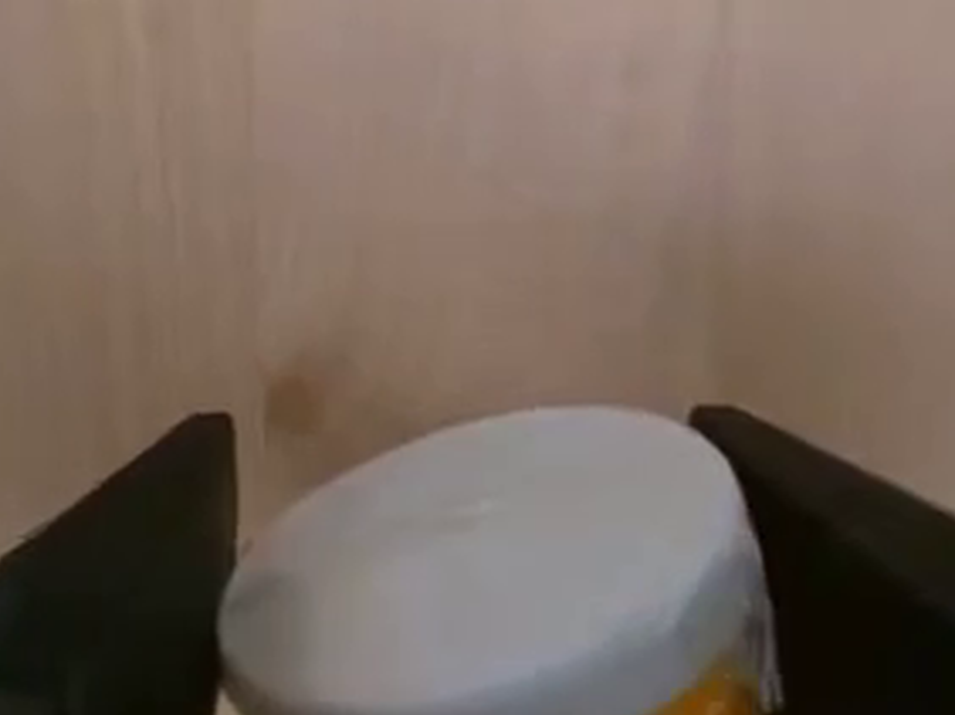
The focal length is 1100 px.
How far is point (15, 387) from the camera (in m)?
0.115
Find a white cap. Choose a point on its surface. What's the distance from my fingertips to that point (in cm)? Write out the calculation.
Where the fingertips would meet: pixel (468, 464), depth ≈ 10.9 cm
White cap: pixel (502, 587), depth ≈ 8.4 cm
Ahead = object depth − fingertip depth = 8.4 − 10.9 = -2.5 cm
Right of the fingertips ≈ 0.0 cm
Down from the fingertips ≈ 0.5 cm
Straight-line distance = √(ahead² + right² + down²) = √((-2.5)² + 0.0² + 0.5²) = 2.5 cm
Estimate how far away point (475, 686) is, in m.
0.077
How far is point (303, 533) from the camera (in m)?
0.098
